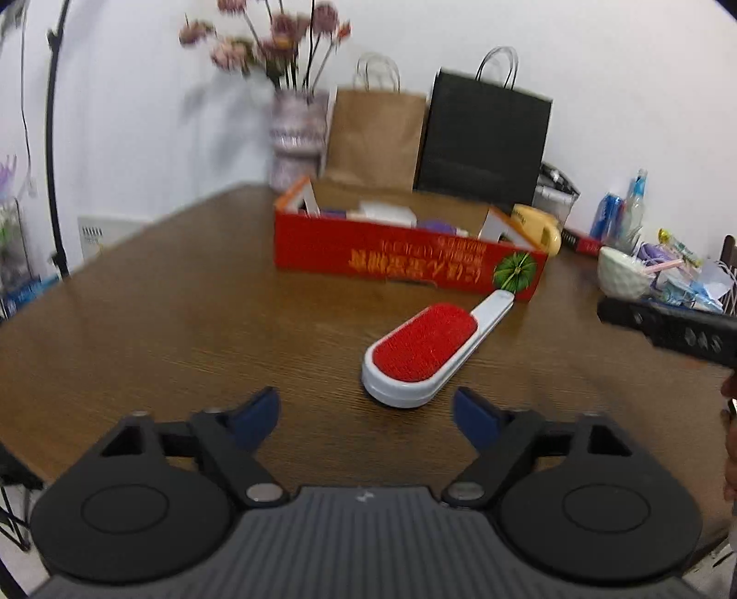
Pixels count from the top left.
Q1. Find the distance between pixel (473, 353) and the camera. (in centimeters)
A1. About 30.1 centimeters.

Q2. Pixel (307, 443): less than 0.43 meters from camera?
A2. Yep.

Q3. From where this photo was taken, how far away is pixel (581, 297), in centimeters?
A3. About 46.4 centimeters.

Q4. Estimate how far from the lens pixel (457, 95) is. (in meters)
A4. About 0.589 meters.

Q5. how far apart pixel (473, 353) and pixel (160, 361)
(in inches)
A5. About 10.5 inches.

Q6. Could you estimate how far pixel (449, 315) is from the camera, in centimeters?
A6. About 29.2 centimeters.

